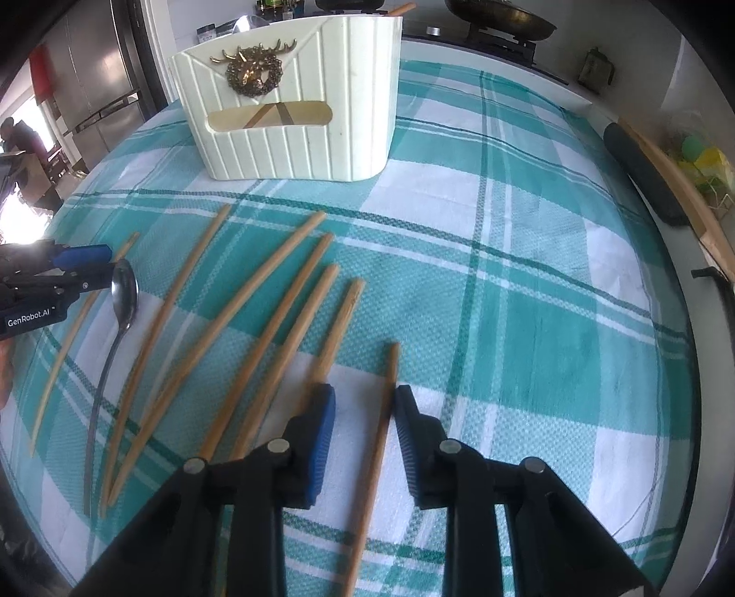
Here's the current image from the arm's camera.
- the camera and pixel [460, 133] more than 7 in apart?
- Yep
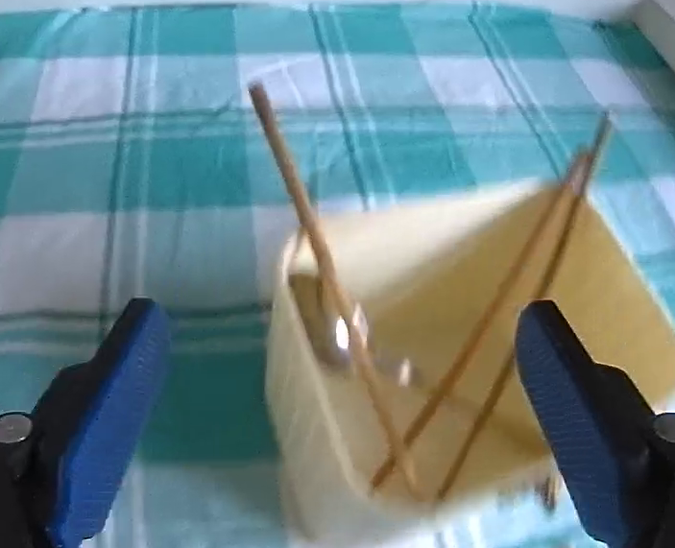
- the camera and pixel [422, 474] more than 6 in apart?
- Yep
